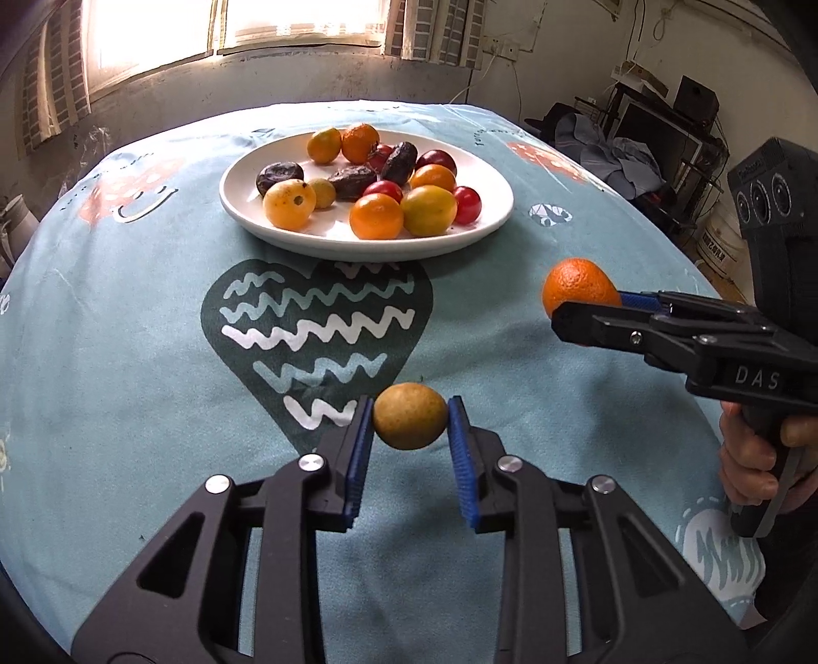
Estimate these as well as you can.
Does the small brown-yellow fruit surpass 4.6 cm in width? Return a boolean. false
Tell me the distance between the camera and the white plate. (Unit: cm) 19.7 cm
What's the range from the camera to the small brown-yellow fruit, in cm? 10.8 cm
